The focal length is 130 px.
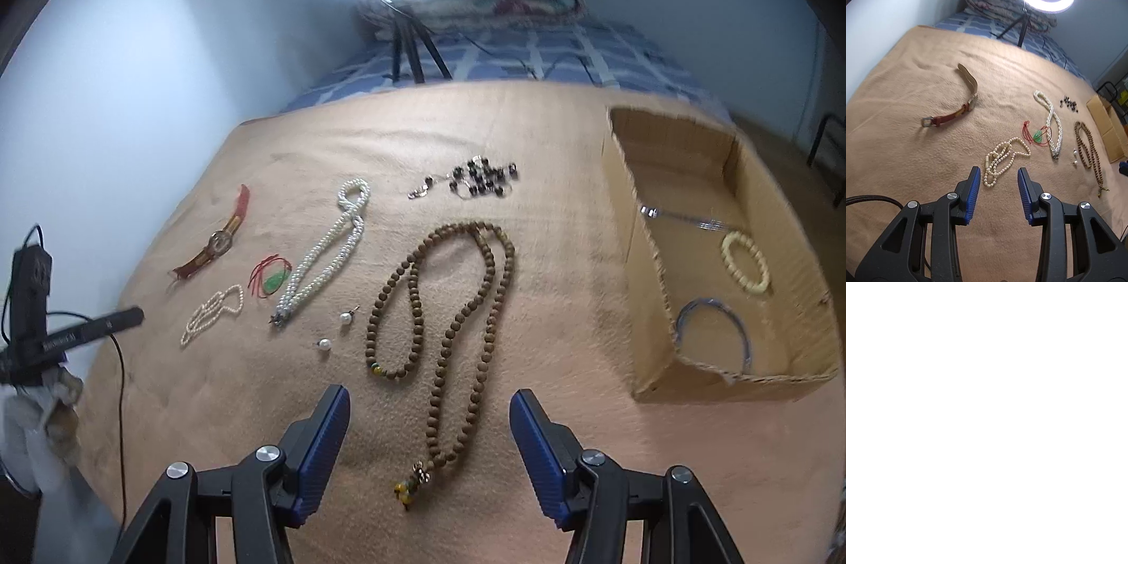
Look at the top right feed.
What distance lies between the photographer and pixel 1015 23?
0.382 m

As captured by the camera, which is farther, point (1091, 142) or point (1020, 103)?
point (1091, 142)

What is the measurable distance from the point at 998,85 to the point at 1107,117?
371 mm

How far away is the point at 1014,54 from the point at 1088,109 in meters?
0.341

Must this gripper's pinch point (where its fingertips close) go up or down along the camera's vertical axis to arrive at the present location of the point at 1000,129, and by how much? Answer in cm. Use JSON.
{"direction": "up", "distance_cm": 4.9}

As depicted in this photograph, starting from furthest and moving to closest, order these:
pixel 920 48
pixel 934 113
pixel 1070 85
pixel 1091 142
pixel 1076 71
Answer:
pixel 1076 71 → pixel 1070 85 → pixel 1091 142 → pixel 920 48 → pixel 934 113

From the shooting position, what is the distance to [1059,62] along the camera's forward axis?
57.6cm

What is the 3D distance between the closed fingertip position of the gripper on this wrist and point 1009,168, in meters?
0.066

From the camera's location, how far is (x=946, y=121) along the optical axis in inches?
7.63

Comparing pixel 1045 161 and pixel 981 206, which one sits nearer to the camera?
pixel 981 206

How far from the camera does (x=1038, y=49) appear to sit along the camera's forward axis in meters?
0.580

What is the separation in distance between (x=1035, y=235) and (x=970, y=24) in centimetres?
84.8

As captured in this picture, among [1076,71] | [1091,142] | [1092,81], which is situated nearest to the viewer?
[1091,142]

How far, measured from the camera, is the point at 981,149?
0.194 meters

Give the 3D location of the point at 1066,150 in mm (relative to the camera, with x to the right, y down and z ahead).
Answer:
(165, 21, 245)

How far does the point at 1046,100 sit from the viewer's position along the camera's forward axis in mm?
302

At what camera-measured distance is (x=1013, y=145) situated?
21.3cm

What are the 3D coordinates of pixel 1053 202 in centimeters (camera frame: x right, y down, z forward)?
(3.9, 3.7, 6.7)

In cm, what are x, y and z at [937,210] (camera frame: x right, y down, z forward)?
(-2.9, 4.0, 6.5)

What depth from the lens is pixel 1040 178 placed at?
199mm

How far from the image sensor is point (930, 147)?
6.76 inches

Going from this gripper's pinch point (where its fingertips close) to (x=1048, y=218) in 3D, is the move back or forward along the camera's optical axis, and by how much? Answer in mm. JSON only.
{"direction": "back", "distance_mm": 75}

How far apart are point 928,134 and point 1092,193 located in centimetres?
34.8

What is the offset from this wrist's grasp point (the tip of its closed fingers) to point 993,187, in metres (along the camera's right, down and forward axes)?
(-0.003, 0.032, 0.042)

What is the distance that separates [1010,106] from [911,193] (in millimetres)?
225

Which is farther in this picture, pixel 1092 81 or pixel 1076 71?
pixel 1092 81

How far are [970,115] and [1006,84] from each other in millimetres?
131
